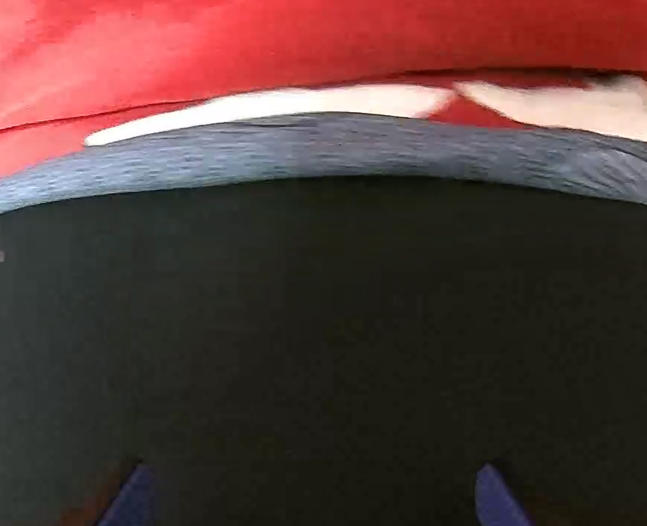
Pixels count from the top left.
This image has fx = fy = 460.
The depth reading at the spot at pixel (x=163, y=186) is 18 centimeters.
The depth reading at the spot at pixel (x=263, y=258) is 16 centimeters.
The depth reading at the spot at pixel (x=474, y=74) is 22 centimeters.
